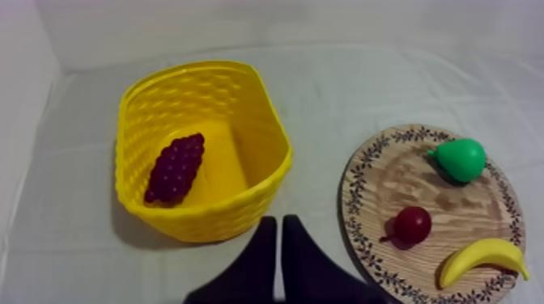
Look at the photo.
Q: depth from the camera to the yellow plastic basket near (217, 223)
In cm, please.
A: 31.6 cm
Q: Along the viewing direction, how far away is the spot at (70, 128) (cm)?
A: 48.6 cm
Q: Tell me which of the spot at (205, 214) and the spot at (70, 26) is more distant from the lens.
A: the spot at (70, 26)
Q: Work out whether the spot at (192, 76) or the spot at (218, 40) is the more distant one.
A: the spot at (218, 40)
